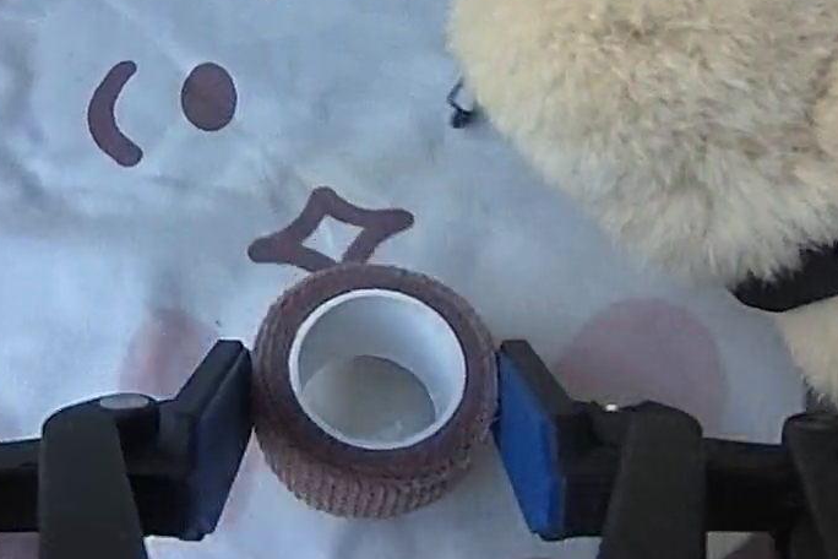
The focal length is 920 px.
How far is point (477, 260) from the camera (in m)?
0.20
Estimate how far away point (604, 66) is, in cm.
13.6
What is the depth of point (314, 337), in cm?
14.7
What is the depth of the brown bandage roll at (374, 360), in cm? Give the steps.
True size ≈ 4.1 cm
Endpoints: (374, 266), (374, 517)
Size in pixels = 517 - 266 = 251 px
Depth = focal length × true size / size in pixels = 920 × 4.1 / 251 = 15.0 cm
